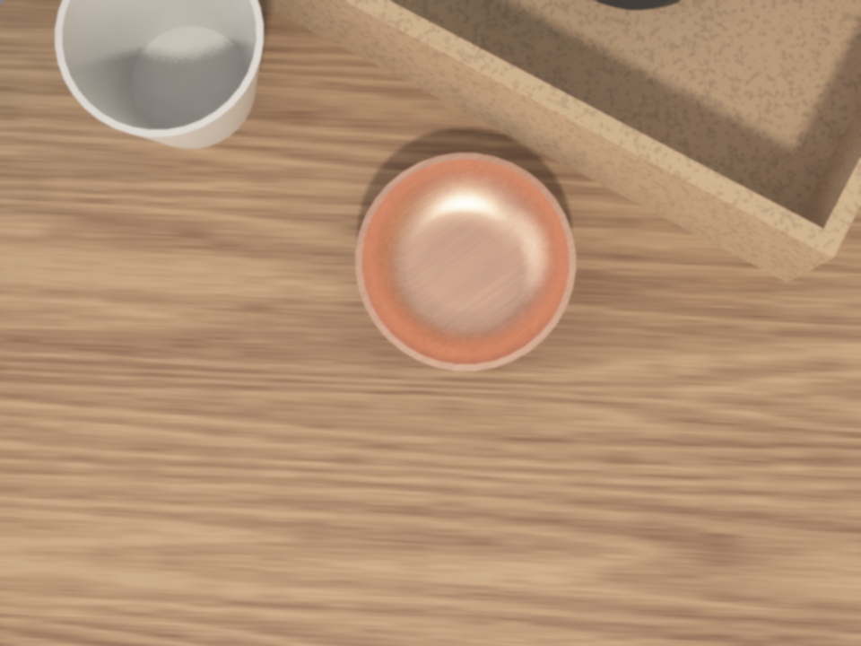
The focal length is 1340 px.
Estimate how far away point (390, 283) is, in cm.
63.2
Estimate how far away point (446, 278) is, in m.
0.636
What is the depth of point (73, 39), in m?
0.586
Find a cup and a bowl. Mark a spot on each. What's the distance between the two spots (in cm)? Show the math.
Cup: at (163, 65), depth ≈ 64.8 cm
Bowl: at (465, 261), depth ≈ 63.7 cm
Offset across the image ≈ 17.4 cm
Depth offset = 64.8 − 63.7 = 1.1 cm
Straight-line distance = √(offset across the image² + depth offset²) = √(17.4² + 1.1²) = 17.4 cm
